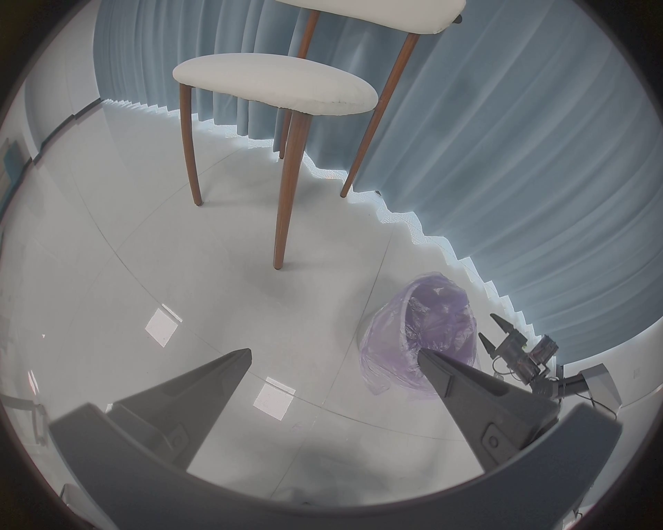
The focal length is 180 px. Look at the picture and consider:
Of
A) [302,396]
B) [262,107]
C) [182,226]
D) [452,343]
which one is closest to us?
[452,343]

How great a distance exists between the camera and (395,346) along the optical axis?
0.902 ft

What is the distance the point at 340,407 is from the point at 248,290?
1.331ft

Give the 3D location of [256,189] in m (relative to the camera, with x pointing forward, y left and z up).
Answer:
(0.616, 0.283, 0.288)

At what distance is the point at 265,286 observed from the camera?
0.482 meters

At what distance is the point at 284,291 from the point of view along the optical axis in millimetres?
494

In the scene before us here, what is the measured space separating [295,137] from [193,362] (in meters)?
0.526

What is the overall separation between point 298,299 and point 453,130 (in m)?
0.681

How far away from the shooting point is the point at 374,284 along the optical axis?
23.28 inches

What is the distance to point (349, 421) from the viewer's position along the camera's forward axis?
1.263 ft

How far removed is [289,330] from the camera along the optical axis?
0.452 m

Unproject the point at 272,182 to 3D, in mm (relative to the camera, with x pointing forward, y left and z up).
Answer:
(658, 234, 337)

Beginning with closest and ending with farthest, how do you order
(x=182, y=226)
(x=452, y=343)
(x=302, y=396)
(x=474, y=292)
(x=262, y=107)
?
1. (x=452, y=343)
2. (x=302, y=396)
3. (x=182, y=226)
4. (x=262, y=107)
5. (x=474, y=292)

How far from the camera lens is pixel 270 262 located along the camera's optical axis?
51.8cm

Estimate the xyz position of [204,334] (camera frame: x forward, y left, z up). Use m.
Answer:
(0.381, 0.324, -0.174)

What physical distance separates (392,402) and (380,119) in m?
0.844

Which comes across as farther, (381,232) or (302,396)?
(381,232)

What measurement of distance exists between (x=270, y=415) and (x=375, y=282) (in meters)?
0.499

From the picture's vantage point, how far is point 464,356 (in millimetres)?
305

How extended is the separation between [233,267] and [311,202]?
376 millimetres

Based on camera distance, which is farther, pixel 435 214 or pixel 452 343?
pixel 435 214

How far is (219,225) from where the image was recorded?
0.514 meters
